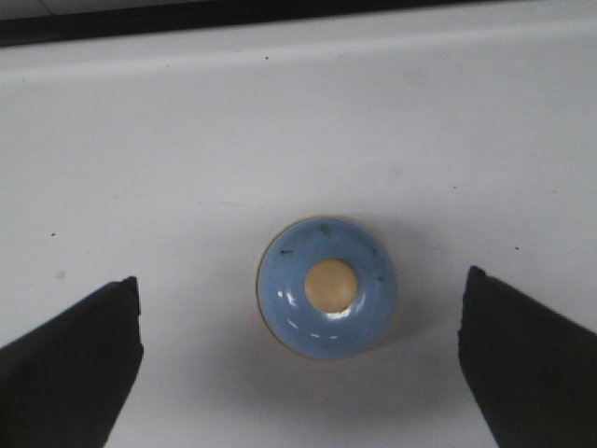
> how far apart point (361, 231) and point (137, 139)
A. 120 millimetres B. 207 millimetres C. 354 millimetres
A
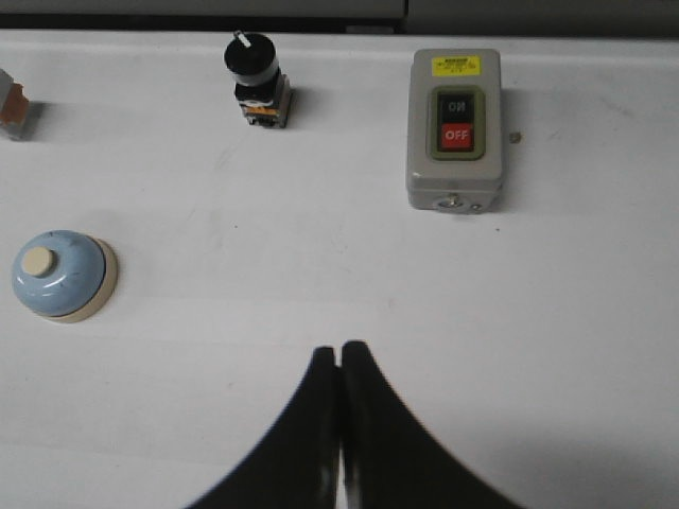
> how far apart point (185, 311) and point (486, 491)
A. 151 millimetres B. 71 millimetres C. 34 millimetres D. 318 millimetres
D
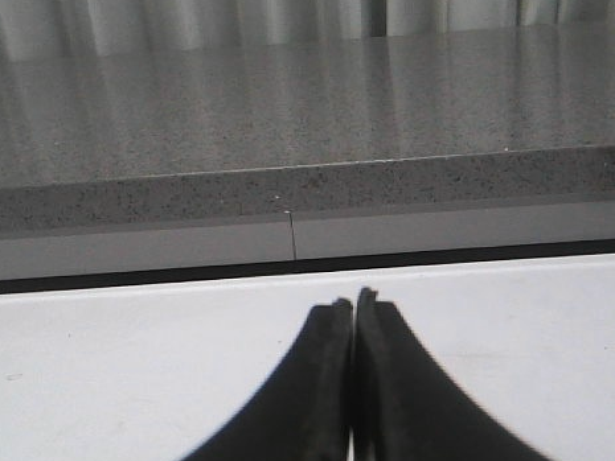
> how far apart point (217, 373) and point (94, 427)
A. 78 millimetres B. 54 millimetres
A
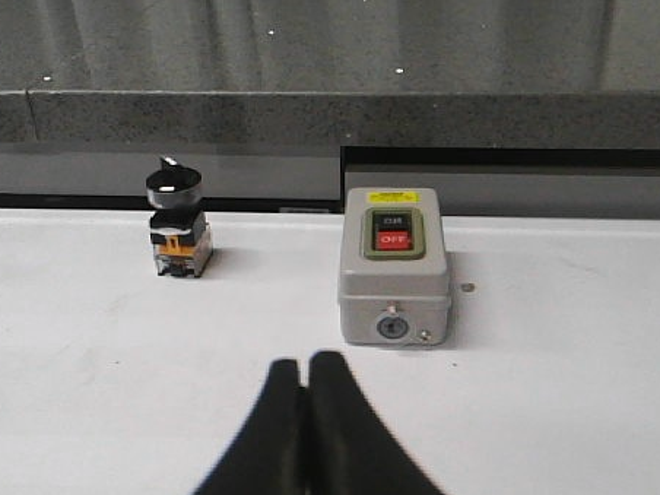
> how far apart point (170, 190) and point (292, 431)
A. 364 millimetres B. 546 millimetres C. 243 millimetres D. 818 millimetres
A
